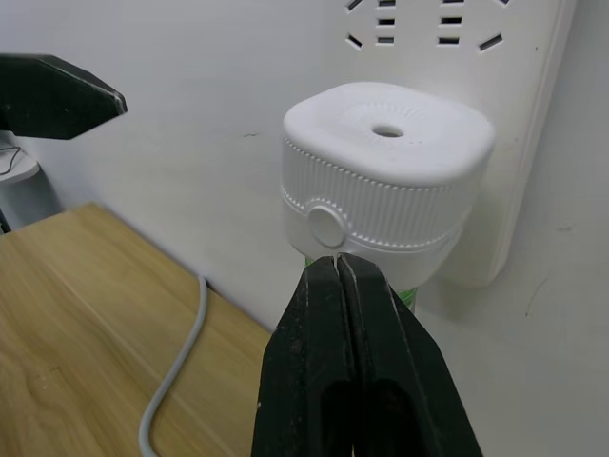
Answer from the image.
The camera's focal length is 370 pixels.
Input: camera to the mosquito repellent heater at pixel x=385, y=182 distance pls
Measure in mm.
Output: about 97 millimetres
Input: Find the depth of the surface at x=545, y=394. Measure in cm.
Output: about 20.4 centimetres
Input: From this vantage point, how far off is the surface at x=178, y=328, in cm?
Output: about 38.0 centimetres
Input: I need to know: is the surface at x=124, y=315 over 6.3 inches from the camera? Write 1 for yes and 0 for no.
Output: 1
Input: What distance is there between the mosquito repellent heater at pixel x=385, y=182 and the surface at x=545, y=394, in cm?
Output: about 18.7 centimetres
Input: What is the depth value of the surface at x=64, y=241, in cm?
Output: about 49.4 centimetres
